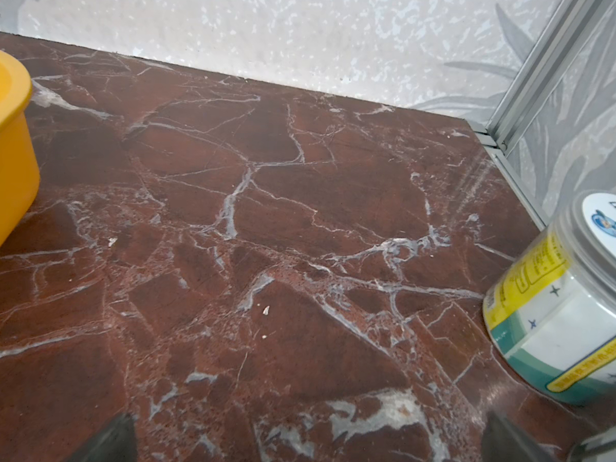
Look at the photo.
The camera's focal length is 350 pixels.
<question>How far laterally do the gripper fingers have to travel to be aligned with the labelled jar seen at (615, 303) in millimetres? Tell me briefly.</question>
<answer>Maybe 143 millimetres right.</answer>
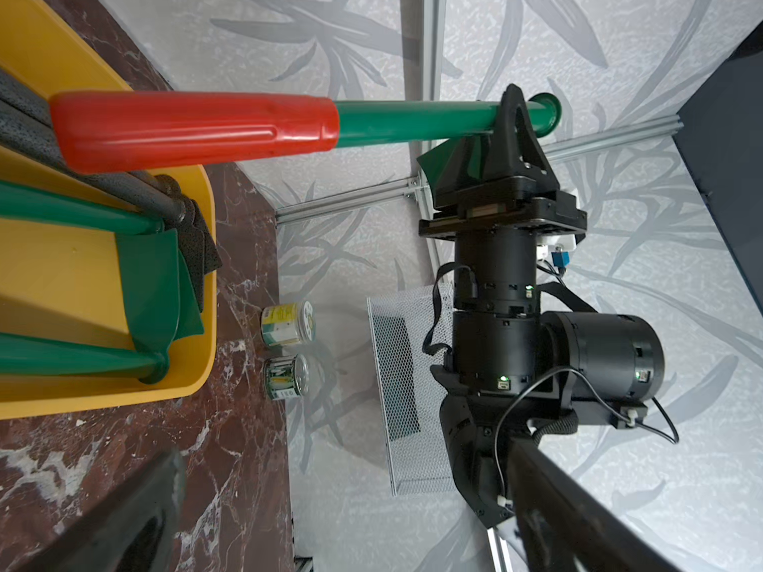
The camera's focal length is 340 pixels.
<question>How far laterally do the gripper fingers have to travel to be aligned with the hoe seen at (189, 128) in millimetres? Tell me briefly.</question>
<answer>Maybe 60 millimetres left.</answer>
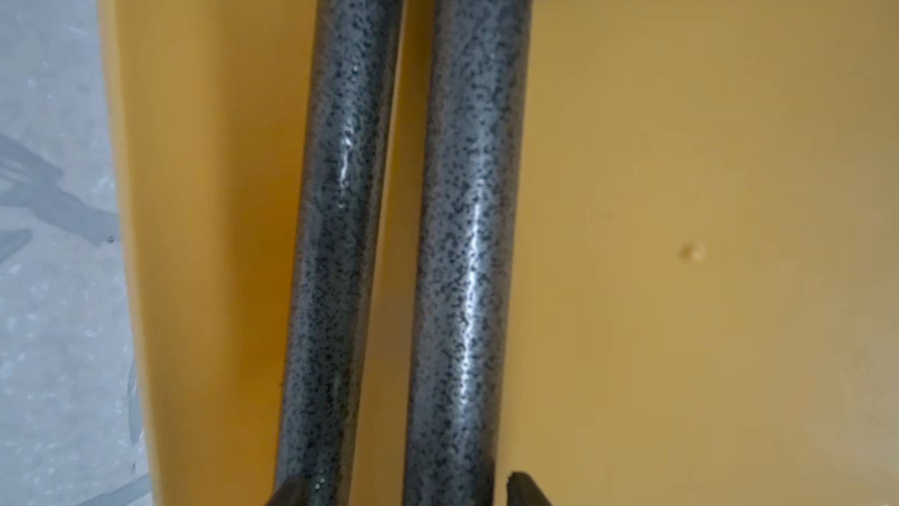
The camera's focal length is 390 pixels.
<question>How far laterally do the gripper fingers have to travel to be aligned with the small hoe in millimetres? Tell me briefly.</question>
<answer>Maybe 10 millimetres right.</answer>
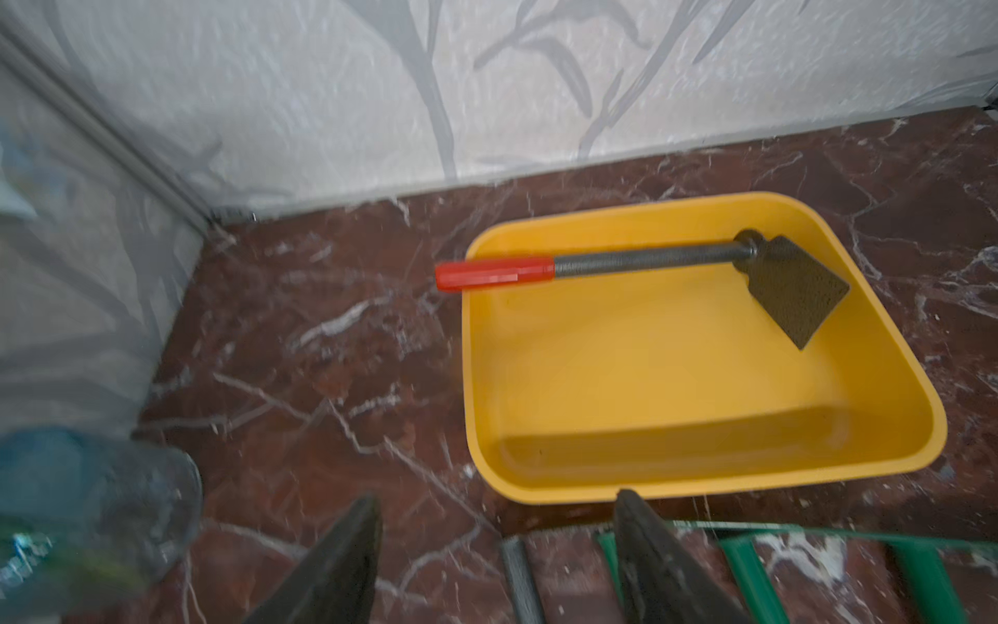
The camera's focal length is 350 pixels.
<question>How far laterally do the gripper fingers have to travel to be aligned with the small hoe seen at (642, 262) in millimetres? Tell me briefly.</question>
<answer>Maybe 147 millimetres right.</answer>
